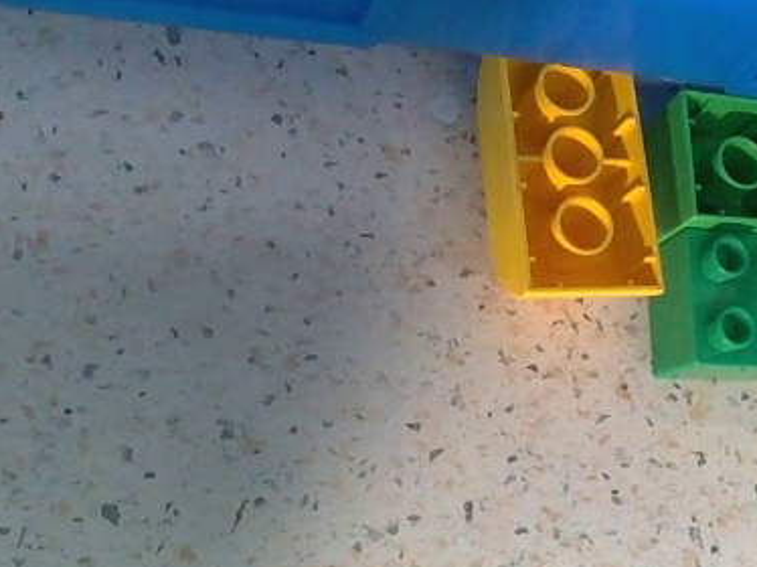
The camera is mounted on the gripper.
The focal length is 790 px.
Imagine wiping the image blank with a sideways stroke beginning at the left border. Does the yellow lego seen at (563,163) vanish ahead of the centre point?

no

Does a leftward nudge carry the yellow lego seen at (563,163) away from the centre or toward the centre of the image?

toward the centre

